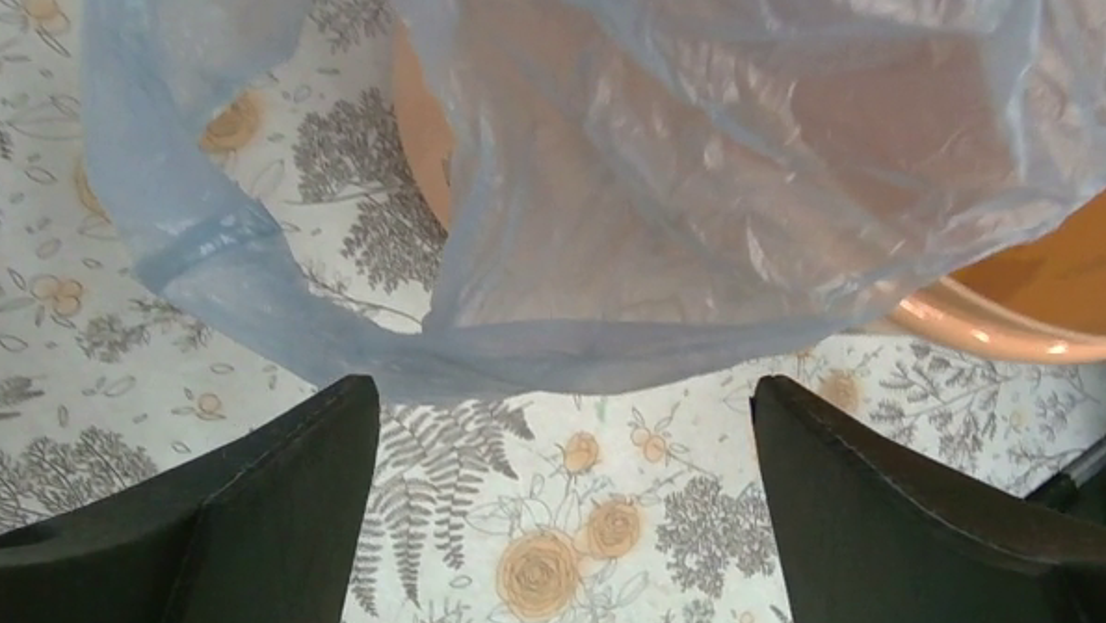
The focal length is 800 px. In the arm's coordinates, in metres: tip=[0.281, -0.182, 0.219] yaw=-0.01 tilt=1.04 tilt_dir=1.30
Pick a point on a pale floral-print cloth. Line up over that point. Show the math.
Pale floral-print cloth: pixel (569, 596)
Spot straight below the gripper: (379, 379)
Offset right in the image ≈ 0.088 m
Offset up in the image ≈ -0.098 m
Image right, in the arm's axes = (cos(yaw), sin(yaw)) = (cos(-0.01), sin(-0.01)) = (1.000, -0.010)
Image up, in the arm's axes = (-sin(yaw), cos(yaw)) = (0.010, 1.000)
Move = offset right × image right + offset up × image up = 0.088 × (1.000, -0.010) + (-0.098) × (0.010, 1.000) = (0.087, -0.099) m
Goal = tip + move = (0.281, -0.182) + (0.087, -0.099) = (0.368, -0.281) m
Distance to move = √(0.087² + (-0.099)²) = 0.132 m
Lined up before moving (within 0.02 m)? 0.132 ≥ 0.02, so no
